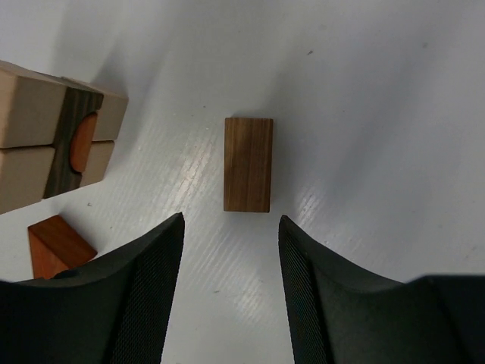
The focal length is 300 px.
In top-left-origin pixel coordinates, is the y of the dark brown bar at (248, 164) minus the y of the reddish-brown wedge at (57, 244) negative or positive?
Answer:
negative
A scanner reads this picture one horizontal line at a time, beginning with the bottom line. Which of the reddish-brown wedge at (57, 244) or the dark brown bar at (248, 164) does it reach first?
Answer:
the reddish-brown wedge
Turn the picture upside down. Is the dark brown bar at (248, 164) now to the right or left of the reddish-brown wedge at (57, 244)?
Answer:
left
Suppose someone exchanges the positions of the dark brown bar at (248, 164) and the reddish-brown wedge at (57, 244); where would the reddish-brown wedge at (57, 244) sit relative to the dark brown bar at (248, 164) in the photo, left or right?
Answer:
right
